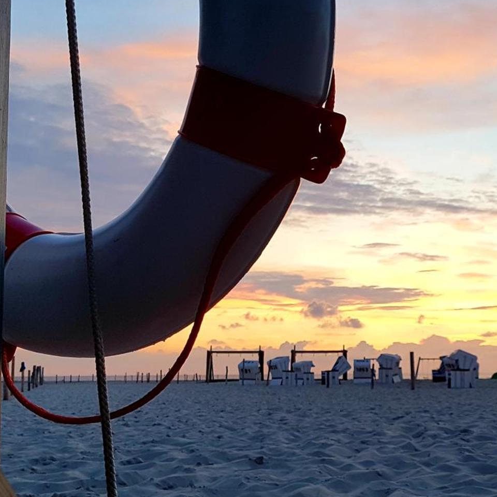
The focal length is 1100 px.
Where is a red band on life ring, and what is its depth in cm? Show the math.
Pixel: (264, 127)
Edge pixels: (187, 102), (342, 151)
Size in pixels = √((342 - 187)² + (151 - 102)²) = 163 px
Physical size ≈ 17.0 cm
Depth = focal length · physical size / size in pixels = 1100 · 17.0 / 163 = 114.7 cm
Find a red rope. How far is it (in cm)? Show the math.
Pixel: (211, 276)
Edge pixels: (53, 422), (341, 117)
Size in pixels = √((341 - 53)² + (422 - 117)²) = 419 px
Physical size ≈ 44.2 cm
Depth = focal length · physical size / size in pixels = 1100 · 44.2 / 419 = 116.0 cm
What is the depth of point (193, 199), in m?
1.15
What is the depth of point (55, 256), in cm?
119.7
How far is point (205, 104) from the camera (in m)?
1.14
